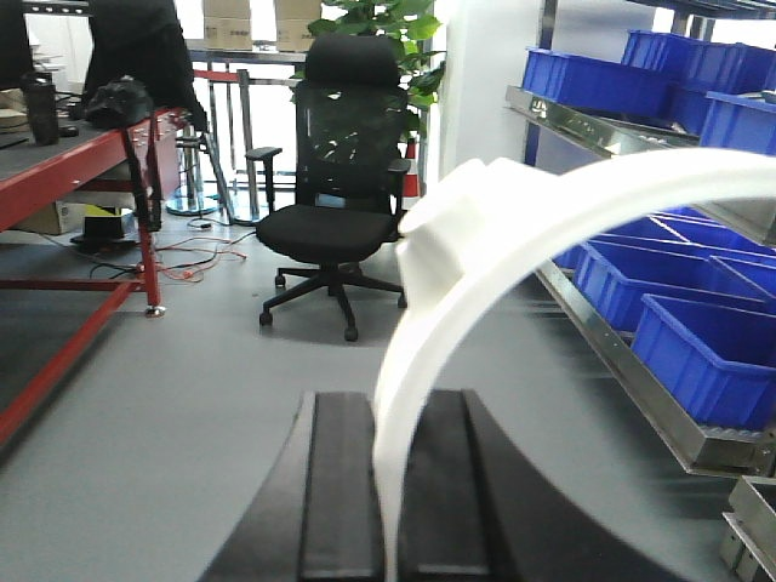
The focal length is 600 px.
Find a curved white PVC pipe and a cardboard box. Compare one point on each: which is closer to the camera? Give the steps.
Curved white PVC pipe: pixel (497, 218), depth ≈ 9.1 cm
Cardboard box: pixel (224, 33), depth ≈ 305.5 cm
Comparison: 9.1 < 305.5
Answer: curved white PVC pipe
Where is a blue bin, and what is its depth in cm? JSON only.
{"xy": [615, 273], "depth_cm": 168.3}
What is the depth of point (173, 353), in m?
2.141
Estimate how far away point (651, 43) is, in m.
2.299
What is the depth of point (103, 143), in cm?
193.0
